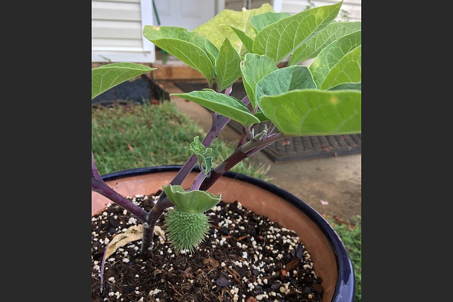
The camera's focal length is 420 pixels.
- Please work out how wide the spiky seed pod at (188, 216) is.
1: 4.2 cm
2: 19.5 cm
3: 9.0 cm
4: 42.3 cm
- 1
